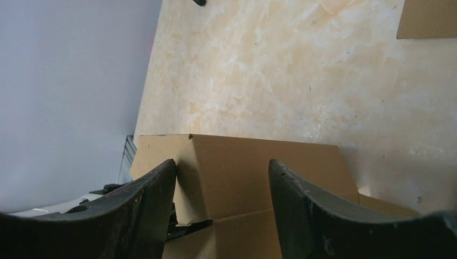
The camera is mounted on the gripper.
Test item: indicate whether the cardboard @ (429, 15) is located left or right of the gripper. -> Right
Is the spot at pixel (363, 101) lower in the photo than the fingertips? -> No
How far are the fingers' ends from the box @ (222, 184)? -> Around 2.2 cm
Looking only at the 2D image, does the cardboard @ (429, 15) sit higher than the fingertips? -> Yes
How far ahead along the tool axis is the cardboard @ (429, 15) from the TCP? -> Around 11.7 cm
